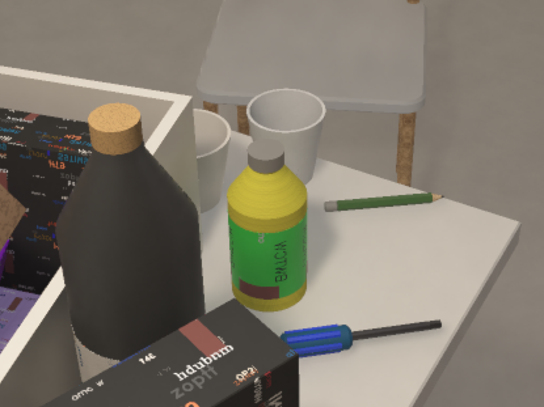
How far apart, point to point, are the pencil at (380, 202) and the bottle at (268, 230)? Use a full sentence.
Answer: The distance of the pencil at (380, 202) from the bottle at (268, 230) is about 19.5 cm.
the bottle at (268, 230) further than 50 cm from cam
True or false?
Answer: true
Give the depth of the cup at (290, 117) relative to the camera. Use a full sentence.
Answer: The photo places the cup at (290, 117) at a depth of 109.2 cm.
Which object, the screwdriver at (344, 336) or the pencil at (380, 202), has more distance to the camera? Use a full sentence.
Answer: Depth comparison of the screwdriver at (344, 336) and the pencil at (380, 202): the farther is the pencil.
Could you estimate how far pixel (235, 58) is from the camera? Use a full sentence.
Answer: Relative to the camera, pixel (235, 58) sits at a depth of 214.6 cm.
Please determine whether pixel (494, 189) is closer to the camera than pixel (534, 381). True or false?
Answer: false
